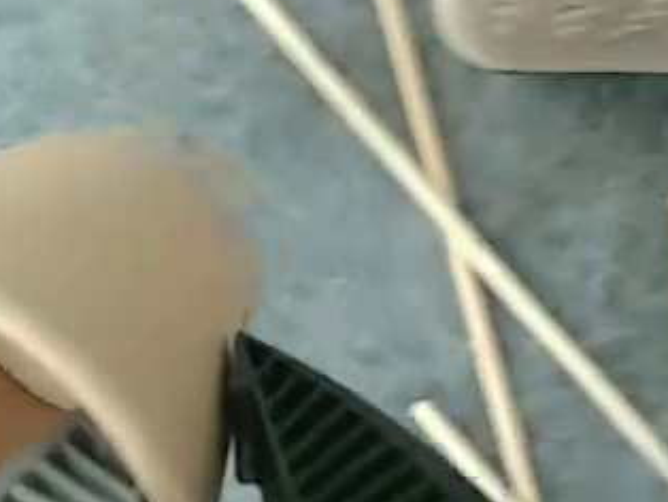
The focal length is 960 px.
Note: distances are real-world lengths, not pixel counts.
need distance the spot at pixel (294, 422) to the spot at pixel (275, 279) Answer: 16.5 centimetres.
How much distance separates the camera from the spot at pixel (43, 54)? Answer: 28.6 centimetres.
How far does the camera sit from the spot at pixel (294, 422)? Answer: 11.2 centimetres.
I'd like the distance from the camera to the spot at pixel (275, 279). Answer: 27.6 centimetres.
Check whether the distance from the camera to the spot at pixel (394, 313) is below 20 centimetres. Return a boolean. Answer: False
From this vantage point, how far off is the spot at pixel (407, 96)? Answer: 27.6 centimetres.
